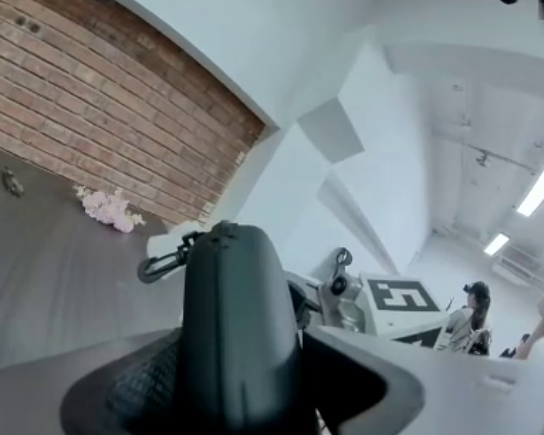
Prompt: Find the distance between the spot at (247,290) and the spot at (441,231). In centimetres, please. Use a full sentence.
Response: The 3D distance between the spot at (247,290) and the spot at (441,231) comes to 608.5 centimetres.

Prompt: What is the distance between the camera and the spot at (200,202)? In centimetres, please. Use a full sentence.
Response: The range from the camera to the spot at (200,202) is 103.0 centimetres.

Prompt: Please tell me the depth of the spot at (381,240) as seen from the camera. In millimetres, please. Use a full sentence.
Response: From the lens, the spot at (381,240) is about 2498 millimetres away.

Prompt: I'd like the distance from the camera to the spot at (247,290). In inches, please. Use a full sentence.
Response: The spot at (247,290) has a depth from the camera of 4.1 inches.

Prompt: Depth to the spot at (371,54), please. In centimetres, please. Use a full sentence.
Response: In this image, the depth of the spot at (371,54) is roughly 89.8 centimetres.

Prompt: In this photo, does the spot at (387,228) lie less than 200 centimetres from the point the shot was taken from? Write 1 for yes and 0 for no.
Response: 0

